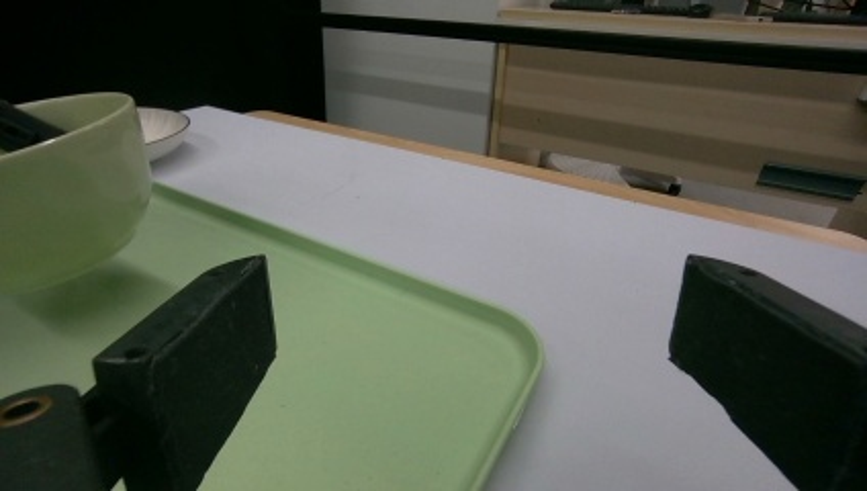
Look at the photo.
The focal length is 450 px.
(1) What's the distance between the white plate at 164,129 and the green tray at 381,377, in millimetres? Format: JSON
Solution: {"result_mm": 440}
